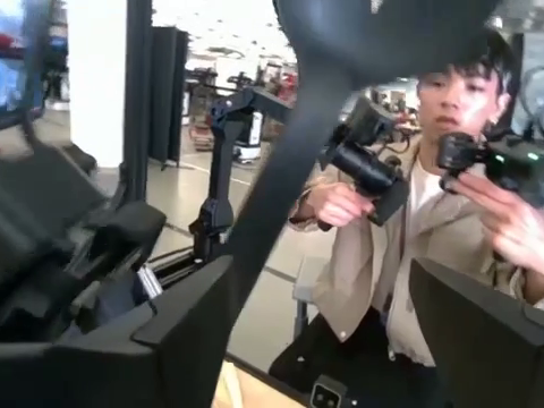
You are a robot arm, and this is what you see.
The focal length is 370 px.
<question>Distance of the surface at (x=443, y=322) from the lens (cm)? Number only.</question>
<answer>8.5</answer>
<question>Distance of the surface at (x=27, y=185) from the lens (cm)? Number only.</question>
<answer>14.1</answer>
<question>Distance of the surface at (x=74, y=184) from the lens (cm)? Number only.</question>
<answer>15.7</answer>
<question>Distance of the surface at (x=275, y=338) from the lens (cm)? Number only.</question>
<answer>194.1</answer>
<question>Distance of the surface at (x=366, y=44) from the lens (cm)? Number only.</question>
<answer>11.8</answer>
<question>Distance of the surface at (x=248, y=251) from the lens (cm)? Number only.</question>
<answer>13.7</answer>
